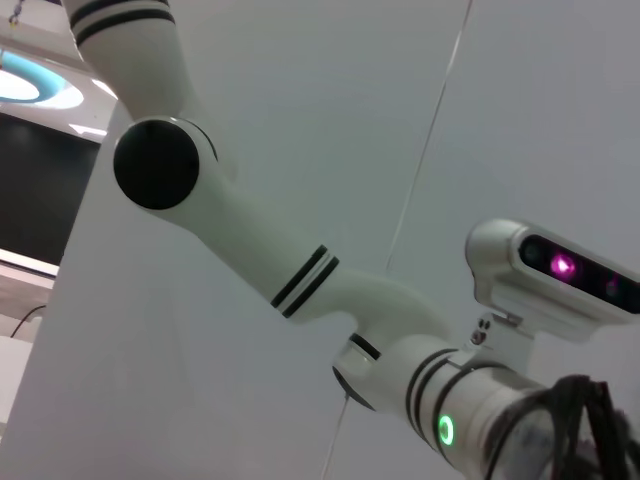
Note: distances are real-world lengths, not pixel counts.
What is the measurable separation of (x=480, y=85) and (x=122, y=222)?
43.0 cm

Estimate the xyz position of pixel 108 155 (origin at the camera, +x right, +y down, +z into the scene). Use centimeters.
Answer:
(-23.2, -9.1, 64.7)

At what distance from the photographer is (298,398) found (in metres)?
0.666

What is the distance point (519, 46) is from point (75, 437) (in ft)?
2.143

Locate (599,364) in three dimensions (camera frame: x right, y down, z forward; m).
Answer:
(0.316, 0.143, 0.709)

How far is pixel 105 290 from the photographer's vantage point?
64.4 cm

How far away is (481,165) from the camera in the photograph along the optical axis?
0.700 metres

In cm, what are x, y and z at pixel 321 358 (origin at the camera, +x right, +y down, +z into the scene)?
(-0.6, 12.9, 67.0)

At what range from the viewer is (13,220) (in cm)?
188.2

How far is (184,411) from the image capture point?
0.650 metres

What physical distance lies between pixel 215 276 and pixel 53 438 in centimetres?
23.2

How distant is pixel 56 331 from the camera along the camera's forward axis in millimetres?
636

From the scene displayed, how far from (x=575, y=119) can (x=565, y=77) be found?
0.166ft

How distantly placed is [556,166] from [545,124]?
0.051 metres

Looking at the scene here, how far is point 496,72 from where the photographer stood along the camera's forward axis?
2.319 feet

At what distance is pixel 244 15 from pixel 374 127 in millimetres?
189

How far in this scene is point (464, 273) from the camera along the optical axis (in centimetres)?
69.3

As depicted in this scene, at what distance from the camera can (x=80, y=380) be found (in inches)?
25.11
